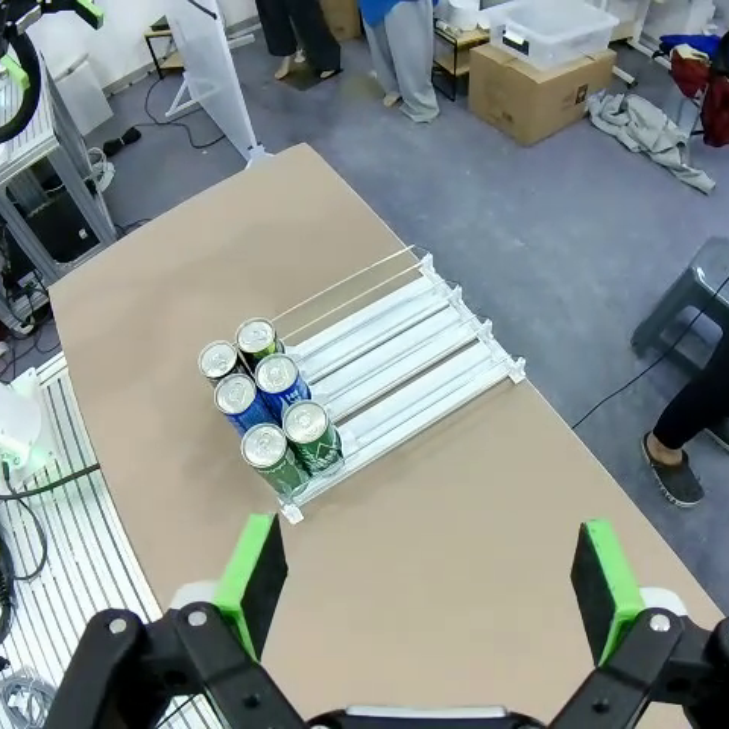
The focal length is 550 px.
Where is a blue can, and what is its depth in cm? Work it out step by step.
Pixel: (280, 383)
Opposite edges: (261, 395), (299, 376)
Size in the image = sqrt((299 - 261)^2 + (395 - 376)^2) = 42 px
Physical size: about 4.9 cm
Distance from the camera = focal length * physical size / size in the image = 550 * 4.9 / 42 = 64.2 cm
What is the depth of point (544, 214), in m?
2.084
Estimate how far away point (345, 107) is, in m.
2.434
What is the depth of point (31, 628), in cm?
71.7
